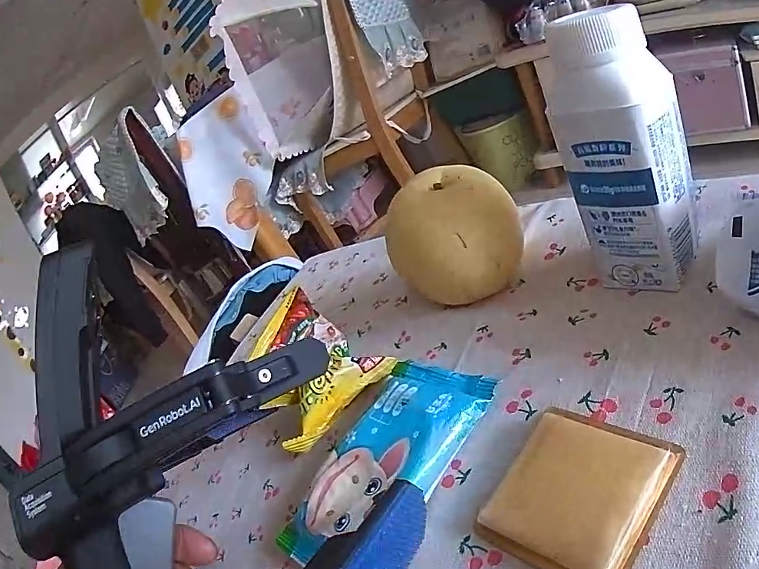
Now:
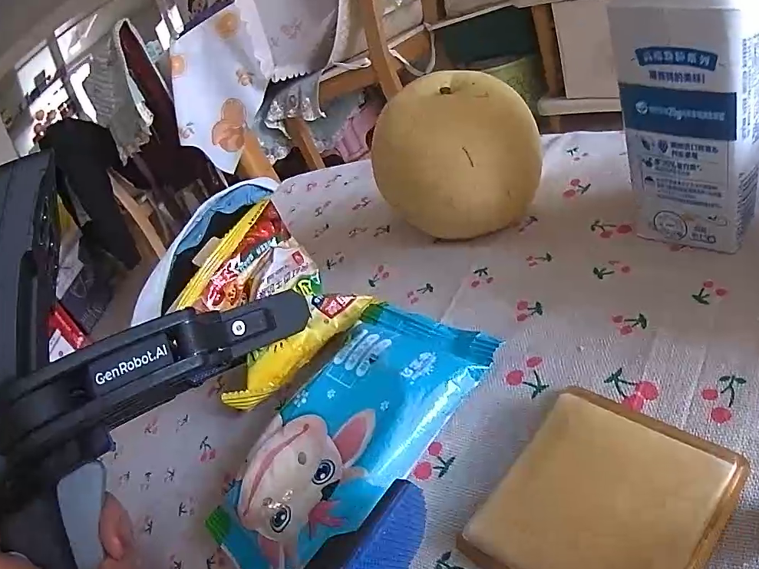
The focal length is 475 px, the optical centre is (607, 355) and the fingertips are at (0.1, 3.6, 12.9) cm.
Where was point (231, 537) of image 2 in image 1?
[298, 547]
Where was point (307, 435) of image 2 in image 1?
[358, 462]
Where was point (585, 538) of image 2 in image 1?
[563, 514]
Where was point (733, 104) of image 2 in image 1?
[650, 177]
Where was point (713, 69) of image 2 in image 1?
[629, 153]
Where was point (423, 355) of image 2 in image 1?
[441, 395]
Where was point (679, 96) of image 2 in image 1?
[609, 177]
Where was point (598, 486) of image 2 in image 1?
[571, 476]
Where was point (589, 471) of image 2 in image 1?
[564, 465]
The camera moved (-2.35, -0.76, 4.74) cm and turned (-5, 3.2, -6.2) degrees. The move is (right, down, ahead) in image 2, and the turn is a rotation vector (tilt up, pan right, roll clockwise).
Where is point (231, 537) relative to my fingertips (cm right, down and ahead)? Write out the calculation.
Match in image 1: (298, 547)
Lens distortion: too large to triangulate
Estimated depth ≈ 11.5 cm
Right of the camera ≈ -12.9 cm
Down from the camera ≈ 6.3 cm
Offset = (right, down, depth) - fingertips = (-12.9, 6.3, 11.5) - (0.1, 3.6, 12.9) = (-13.0, 2.7, -1.4) cm
Between the fingers? no
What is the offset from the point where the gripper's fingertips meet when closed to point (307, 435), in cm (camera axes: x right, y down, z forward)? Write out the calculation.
Match in image 1: (358, 462)
Lens distortion: significant, but it mostly cancels in the depth
With the camera's turn undone = (358, 462) rotated by (5, -3.2, 6.2) degrees = (319, 393)
Shift in y = 393 - 435 = -42 px
Pixels from centre = 393 - 355 = 38 px
Depth = (focal length · move down - pixels from centre · move ahead) / shift = (475 · (-0.76) - 38 · 4.74) / (-42) = (-361 - 180.12) / (-42) = -541.12 / (-42) = 12.9 cm
Right of the camera ≈ -9.7 cm
Down from the camera ≈ 2.6 cm
Offset = (right, down, depth) - fingertips = (-9.7, 2.6, 12.9) - (0.1, 3.6, 12.9) = (-9.8, -1.0, 0.0) cm
Between the fingers? no
